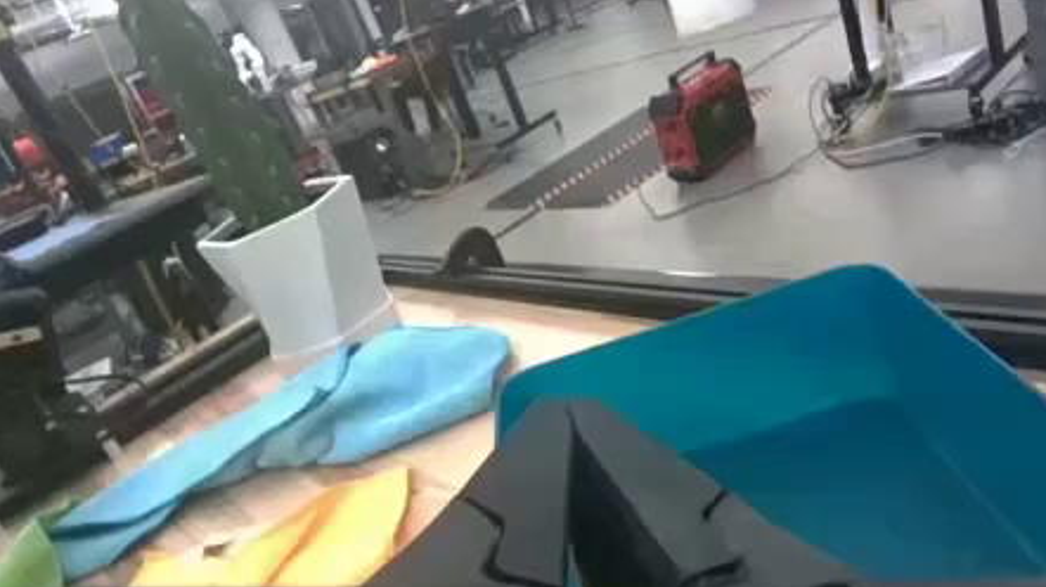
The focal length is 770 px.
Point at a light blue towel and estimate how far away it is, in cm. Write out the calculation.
Location: (401, 384)
Opposite edges: (51, 530), (507, 340)
Apparent size = sqrt((507 - 51)^2 + (530 - 340)^2) = 494 px
Real size: about 34.0 cm
Depth = focal length * real size / apparent size = 770 * 34.0 / 494 = 53.0 cm
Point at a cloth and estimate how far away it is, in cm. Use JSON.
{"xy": [332, 545], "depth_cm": 43.2}
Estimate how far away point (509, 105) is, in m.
4.94
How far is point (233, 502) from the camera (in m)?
0.52
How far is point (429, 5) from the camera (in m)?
4.68
